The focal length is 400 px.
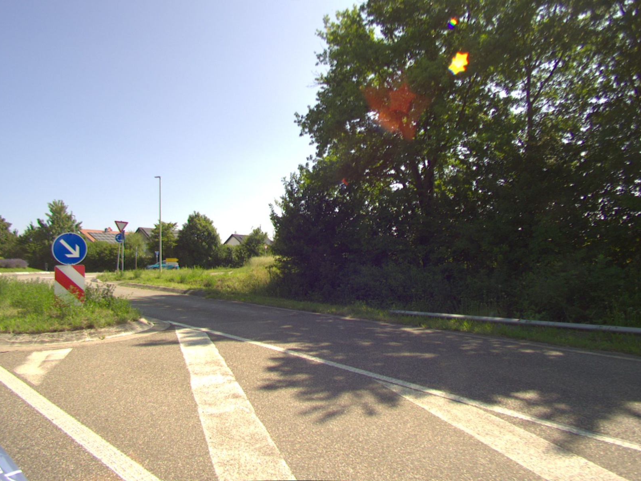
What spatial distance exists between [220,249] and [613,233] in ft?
189

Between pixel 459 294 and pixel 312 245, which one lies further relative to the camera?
pixel 312 245

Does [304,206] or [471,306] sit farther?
[304,206]

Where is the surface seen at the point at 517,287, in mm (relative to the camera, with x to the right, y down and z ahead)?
(5387, 1261, 11302)

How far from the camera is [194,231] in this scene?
60422 millimetres

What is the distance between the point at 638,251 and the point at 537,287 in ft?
12.4

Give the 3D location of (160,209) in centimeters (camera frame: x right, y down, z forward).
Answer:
(-1374, -257, 3347)

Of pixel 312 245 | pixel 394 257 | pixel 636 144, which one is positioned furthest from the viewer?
pixel 312 245

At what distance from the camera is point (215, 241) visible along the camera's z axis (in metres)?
61.9

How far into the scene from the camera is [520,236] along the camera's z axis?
13.2 metres

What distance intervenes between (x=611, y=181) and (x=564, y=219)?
152cm

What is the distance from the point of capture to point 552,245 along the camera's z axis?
40.3 ft

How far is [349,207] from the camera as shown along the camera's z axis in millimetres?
18065

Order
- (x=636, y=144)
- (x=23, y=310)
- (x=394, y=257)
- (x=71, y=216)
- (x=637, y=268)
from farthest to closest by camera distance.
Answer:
(x=71, y=216), (x=394, y=257), (x=636, y=144), (x=637, y=268), (x=23, y=310)

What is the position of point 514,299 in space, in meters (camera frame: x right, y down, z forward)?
(5.33, 1.57, 11.35)

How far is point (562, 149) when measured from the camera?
1163cm

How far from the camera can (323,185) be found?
1735 centimetres

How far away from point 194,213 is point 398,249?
52249 mm

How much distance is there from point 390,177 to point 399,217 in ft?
12.5

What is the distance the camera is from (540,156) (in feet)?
42.4

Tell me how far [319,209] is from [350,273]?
3329 millimetres

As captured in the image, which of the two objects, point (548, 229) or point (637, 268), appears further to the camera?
point (548, 229)

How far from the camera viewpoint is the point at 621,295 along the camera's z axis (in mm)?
9721
